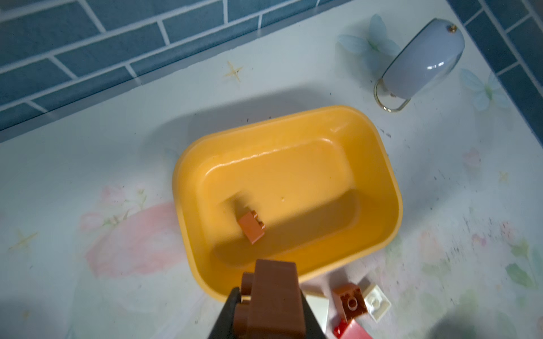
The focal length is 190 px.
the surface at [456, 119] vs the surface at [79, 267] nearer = surface at [79, 267]
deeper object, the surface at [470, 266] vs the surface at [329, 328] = surface at [470, 266]
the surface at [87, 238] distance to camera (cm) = 23
